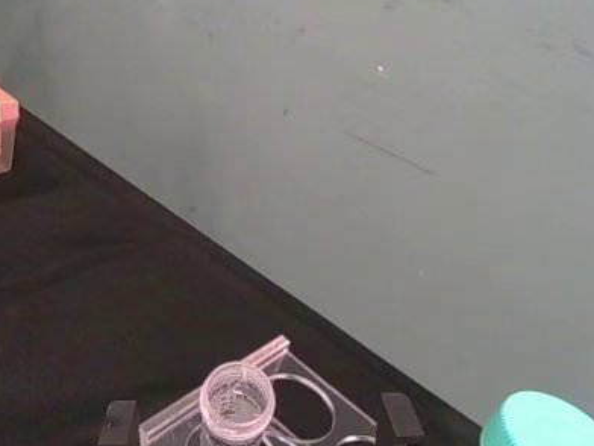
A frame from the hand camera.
**Question:** how much behind the test tube at (238, 425) is the point at (579, 296)
Measure in centimeters.
**Answer:** about 51.2cm

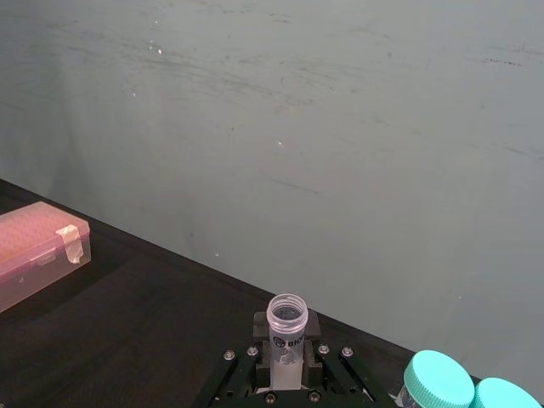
**Question:** how much behind the point at (125, 371) is the point at (366, 305)
Measure in centimeters.
**Answer:** about 50.4cm

